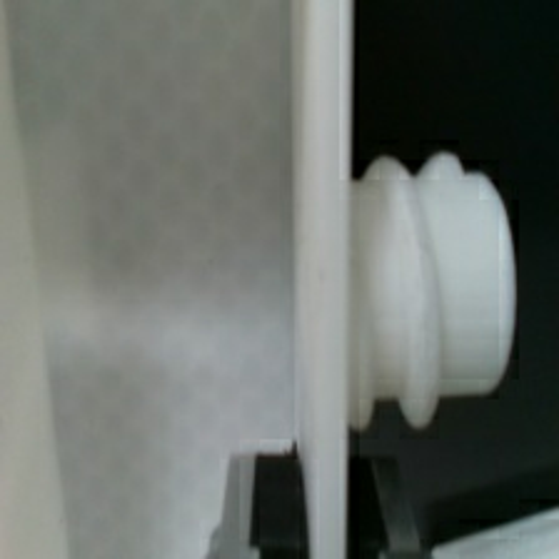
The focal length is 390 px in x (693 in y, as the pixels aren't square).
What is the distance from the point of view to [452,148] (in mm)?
93

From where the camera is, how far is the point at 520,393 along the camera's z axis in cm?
10.3

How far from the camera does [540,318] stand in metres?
0.101

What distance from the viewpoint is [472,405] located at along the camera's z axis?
10.3 centimetres

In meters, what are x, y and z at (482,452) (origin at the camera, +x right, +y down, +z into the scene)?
(0.053, 0.027, 0.106)

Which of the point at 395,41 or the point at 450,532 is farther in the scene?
the point at 450,532

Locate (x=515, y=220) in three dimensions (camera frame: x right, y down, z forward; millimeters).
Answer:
(56, -7, 96)

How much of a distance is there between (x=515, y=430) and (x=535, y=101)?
0.048 m

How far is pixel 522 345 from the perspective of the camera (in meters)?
0.101

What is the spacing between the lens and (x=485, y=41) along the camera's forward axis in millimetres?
88

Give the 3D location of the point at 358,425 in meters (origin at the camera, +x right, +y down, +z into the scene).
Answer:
(0.020, 0.022, 0.103)

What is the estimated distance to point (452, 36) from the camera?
88 mm

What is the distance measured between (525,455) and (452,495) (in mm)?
20

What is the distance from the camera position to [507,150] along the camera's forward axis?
0.305 ft

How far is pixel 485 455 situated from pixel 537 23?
6.1cm

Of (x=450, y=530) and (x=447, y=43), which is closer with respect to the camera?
(x=447, y=43)

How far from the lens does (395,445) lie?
0.341 feet

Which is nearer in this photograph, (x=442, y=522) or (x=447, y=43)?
(x=447, y=43)

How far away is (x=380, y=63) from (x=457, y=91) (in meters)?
0.018
